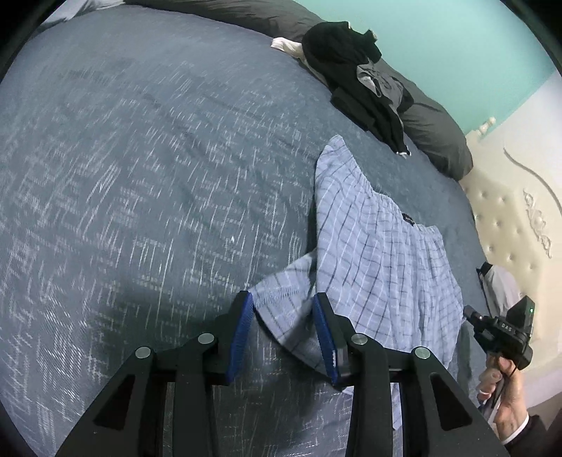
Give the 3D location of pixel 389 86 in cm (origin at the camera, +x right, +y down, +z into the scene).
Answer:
(34.6, -49.4, 50.8)

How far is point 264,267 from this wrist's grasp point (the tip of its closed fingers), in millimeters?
21

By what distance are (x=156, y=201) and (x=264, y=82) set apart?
0.275 meters

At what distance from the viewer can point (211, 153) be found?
0.151 meters

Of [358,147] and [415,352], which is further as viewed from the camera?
[358,147]

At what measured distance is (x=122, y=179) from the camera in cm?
10.4

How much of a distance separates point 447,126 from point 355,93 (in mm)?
711

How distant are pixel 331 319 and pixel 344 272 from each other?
7.1 cm

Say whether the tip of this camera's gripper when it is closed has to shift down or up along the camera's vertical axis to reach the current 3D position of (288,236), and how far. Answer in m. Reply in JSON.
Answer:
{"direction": "up", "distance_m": 0.037}

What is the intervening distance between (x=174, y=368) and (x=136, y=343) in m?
0.035

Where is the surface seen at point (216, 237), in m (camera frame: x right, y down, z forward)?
(-0.039, -0.001, 0.126)

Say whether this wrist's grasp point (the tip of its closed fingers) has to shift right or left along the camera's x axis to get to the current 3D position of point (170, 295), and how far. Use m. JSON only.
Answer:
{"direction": "left", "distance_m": 0.058}

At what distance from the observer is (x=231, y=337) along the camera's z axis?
7.9 centimetres

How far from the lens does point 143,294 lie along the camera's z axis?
9.1cm

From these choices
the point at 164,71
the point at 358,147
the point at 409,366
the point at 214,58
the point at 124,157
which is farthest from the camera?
the point at 358,147

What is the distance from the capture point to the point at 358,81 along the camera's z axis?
417 millimetres

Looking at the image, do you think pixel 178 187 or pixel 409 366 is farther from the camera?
pixel 178 187

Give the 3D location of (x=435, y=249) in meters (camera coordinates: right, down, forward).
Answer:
(0.271, 0.018, 0.314)

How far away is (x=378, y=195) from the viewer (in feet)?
0.868

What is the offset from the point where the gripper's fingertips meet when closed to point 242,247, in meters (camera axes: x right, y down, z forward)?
(-0.025, -0.029, 0.003)

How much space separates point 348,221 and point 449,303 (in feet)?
0.853

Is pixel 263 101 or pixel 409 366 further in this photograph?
pixel 263 101

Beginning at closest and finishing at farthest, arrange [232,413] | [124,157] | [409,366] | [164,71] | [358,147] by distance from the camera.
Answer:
1. [409,366]
2. [232,413]
3. [124,157]
4. [164,71]
5. [358,147]

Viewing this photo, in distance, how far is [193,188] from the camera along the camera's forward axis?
0.130 metres

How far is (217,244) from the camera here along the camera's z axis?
12.5 centimetres

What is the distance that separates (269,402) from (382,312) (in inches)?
4.86

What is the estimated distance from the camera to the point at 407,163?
0.529 metres
